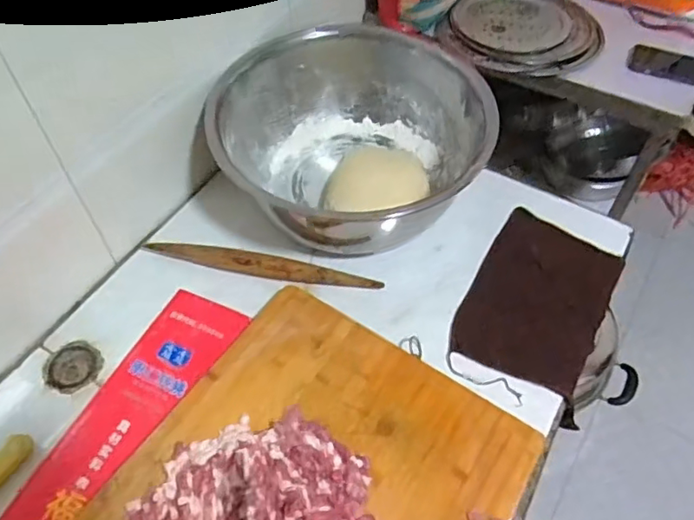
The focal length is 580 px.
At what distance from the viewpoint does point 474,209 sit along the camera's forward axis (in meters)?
0.907

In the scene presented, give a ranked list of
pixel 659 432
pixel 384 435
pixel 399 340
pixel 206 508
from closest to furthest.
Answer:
pixel 206 508 < pixel 384 435 < pixel 399 340 < pixel 659 432

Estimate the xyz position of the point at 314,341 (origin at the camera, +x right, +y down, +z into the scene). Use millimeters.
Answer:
(-40, 102, 725)

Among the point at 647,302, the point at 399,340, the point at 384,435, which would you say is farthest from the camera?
the point at 647,302

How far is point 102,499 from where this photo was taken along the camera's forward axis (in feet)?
2.023

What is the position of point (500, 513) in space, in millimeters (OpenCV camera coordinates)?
(163, 269, 618)

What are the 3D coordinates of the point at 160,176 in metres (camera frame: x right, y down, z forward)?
(-0.274, -0.123, 0.859)

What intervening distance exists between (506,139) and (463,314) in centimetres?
84.4

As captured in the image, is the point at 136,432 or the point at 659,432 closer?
the point at 136,432

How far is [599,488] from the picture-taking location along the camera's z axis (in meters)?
1.346

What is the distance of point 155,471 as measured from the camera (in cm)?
63.3

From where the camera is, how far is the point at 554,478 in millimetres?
1382

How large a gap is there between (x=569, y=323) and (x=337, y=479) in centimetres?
37.5

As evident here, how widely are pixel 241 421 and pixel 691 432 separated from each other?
1254 millimetres

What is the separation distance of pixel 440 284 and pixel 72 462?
1.647ft

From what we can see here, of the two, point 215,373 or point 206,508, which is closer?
point 206,508

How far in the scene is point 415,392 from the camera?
2.249ft

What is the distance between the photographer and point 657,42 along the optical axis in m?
1.077

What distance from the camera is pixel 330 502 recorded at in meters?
0.597

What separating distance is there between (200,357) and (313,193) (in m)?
0.321

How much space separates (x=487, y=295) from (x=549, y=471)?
795 mm

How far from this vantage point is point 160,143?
84.9cm

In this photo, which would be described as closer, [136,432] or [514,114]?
[136,432]
